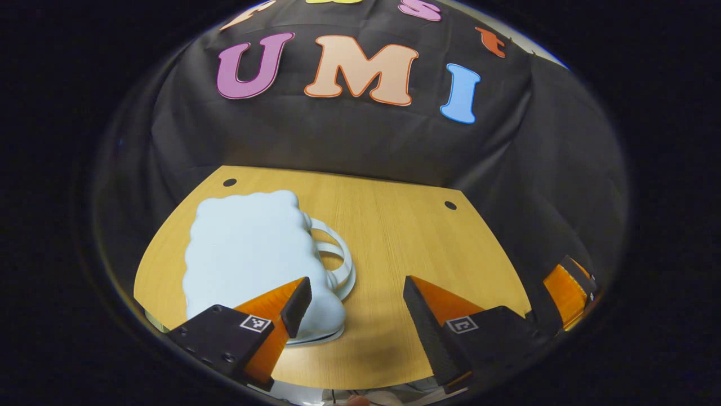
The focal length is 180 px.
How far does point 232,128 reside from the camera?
0.50 metres

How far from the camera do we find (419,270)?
0.39 m

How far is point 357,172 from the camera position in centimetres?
67.3

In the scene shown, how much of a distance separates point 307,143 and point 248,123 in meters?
0.26

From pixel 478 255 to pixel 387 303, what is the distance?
0.34 m

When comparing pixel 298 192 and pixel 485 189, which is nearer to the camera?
pixel 298 192

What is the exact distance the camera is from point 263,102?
45.4cm

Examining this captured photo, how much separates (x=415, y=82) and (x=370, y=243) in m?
0.60

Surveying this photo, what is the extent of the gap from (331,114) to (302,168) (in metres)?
0.26

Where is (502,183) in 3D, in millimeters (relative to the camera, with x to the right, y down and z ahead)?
(720, -130, 702)

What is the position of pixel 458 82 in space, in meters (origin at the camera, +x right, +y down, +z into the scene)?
(0.358, -0.513, 0.434)

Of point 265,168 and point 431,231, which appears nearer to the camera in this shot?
point 431,231

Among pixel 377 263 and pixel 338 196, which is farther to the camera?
pixel 338 196

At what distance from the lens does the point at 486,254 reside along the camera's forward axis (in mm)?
452

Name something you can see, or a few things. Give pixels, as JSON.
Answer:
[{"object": "shut pale-blue suitcase", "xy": [248, 262]}]

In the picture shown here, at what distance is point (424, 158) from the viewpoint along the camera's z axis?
0.64 m

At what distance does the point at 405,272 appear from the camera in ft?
1.25

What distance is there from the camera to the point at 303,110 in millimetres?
501
